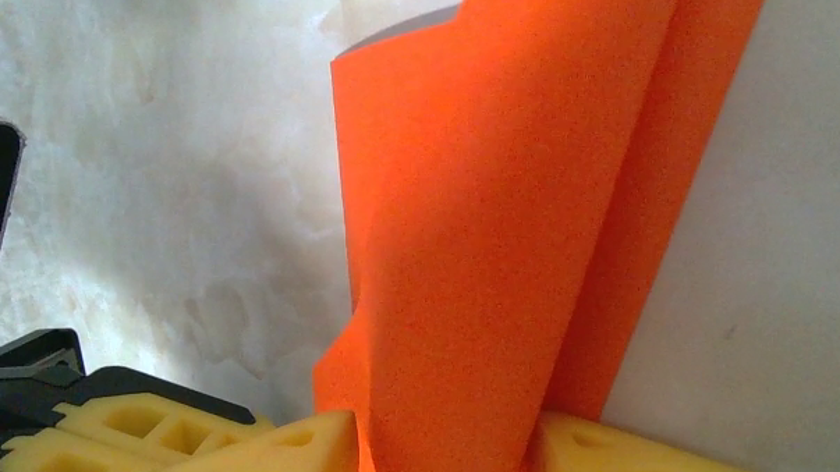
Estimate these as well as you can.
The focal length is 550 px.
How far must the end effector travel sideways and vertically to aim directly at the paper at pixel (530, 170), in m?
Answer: Move 0.009 m right and 0.051 m up.
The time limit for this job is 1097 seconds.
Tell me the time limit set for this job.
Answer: The time limit is 1097 seconds.
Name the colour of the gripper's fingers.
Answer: The gripper's fingers are yellow.
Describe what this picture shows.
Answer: A gripper with yellow fingers is at a folded orange sheet that looks like paper, over a pale, marbled surface, with dark objects at the left edge.
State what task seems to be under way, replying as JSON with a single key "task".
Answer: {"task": "gripping or folding a sheet of paper"}
